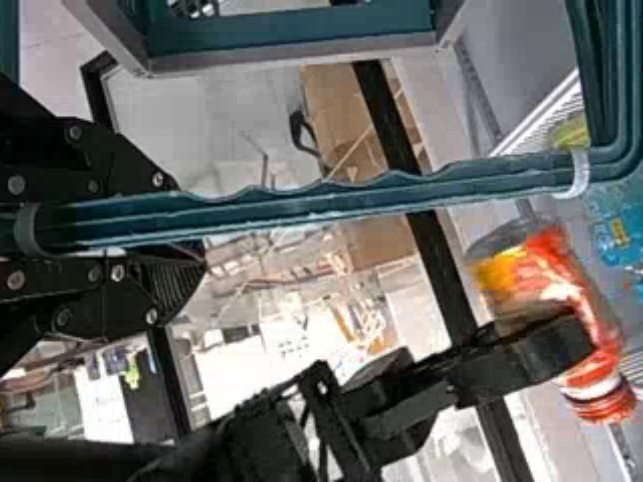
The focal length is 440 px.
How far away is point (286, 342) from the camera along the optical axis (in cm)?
129.1

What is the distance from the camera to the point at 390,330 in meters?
1.193

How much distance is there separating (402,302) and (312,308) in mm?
268

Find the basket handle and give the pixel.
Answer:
(338, 203)

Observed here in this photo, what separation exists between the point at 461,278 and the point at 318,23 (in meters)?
0.896

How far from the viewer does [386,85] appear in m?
1.108

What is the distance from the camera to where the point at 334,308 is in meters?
1.266

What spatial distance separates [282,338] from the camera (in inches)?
50.86

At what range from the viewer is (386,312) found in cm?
120.1

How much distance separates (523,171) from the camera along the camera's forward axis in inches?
6.11

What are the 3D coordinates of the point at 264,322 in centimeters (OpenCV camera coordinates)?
(-16.7, 24.1, 130.1)

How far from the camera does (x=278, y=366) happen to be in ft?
4.229

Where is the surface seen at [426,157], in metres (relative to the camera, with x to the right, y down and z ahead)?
(0.260, -0.205, 1.057)
